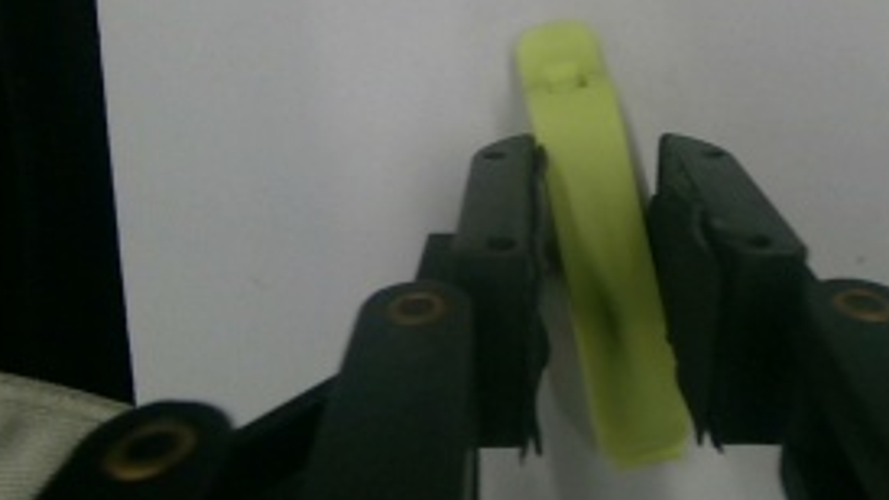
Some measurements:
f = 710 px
Side to side, the width of the lime green strip at (572, 92) is about 1.1 cm.
The lime green strip at (572, 92) appears at a camera distance of 9.8 cm.
The real-world length of the lime green strip at (572, 92) comes to approximately 6.6 cm.
